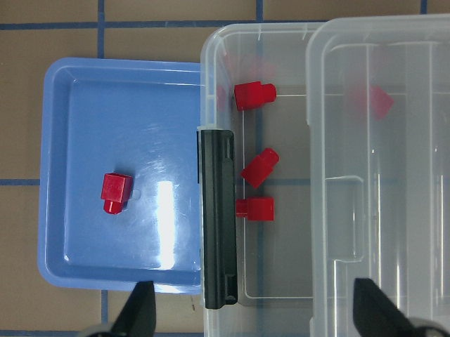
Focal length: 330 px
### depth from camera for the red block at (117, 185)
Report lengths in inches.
It's 18.1 inches away.

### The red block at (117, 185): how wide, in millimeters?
It measures about 38 millimeters.

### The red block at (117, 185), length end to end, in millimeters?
Maybe 57 millimeters.

